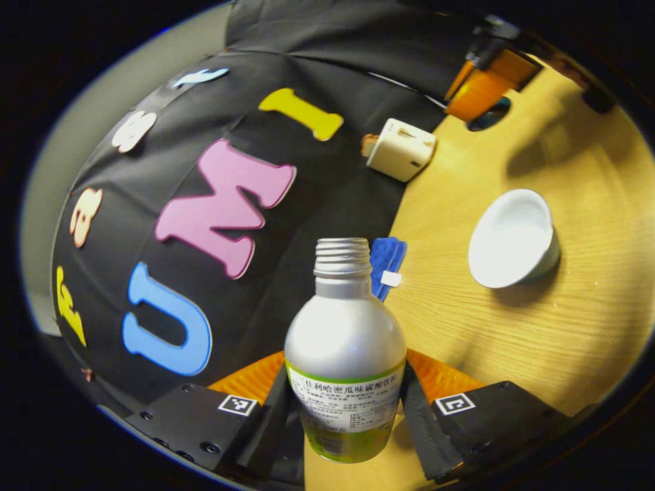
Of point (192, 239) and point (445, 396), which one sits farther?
point (192, 239)

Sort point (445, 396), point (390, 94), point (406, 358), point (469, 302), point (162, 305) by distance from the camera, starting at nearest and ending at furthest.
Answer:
point (445, 396), point (406, 358), point (469, 302), point (162, 305), point (390, 94)

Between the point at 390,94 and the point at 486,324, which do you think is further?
the point at 390,94

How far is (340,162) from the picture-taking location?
1.882 ft

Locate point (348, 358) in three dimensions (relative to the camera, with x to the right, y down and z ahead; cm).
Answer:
(0.7, 5.0, 7.5)

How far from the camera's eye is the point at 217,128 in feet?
1.662

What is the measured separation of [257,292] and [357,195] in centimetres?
38.1

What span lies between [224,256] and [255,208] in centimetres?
14.7

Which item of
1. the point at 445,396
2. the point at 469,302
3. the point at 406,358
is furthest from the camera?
the point at 469,302

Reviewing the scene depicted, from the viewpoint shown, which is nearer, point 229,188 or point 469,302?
point 469,302

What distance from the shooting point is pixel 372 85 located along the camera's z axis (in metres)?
0.512

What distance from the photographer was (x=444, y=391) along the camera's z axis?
67 mm

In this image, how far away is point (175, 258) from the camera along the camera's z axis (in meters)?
0.448

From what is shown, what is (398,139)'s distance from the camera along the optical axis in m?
0.458

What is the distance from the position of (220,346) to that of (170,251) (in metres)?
0.297

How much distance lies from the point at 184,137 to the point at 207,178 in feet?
0.754

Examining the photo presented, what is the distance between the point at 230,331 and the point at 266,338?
9.3cm

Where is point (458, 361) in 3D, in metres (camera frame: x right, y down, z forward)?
(0.104, 0.107, 0.129)

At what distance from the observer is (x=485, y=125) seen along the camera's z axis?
0.342ft

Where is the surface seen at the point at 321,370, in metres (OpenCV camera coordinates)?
(-0.004, 0.057, 0.075)

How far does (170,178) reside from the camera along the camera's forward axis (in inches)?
18.38

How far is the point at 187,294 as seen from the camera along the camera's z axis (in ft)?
1.446

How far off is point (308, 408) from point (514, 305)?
0.477ft
